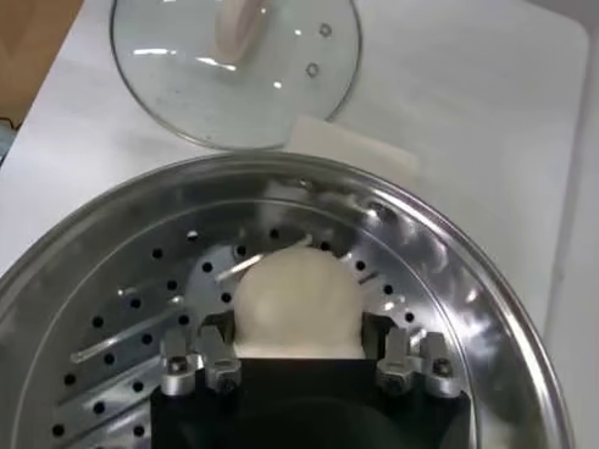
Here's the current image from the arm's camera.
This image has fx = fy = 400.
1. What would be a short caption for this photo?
Gripper over a metal steamer
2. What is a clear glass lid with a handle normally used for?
It is used to cover a pot or pan while cooking.
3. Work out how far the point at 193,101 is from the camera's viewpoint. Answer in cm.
42.8cm
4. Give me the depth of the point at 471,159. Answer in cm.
47.3cm
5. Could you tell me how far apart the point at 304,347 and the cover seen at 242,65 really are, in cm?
33.9cm
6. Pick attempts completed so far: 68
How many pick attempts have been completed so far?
So far, 68 pick attempts have been completed.
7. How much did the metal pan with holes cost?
Can't tell from the photo
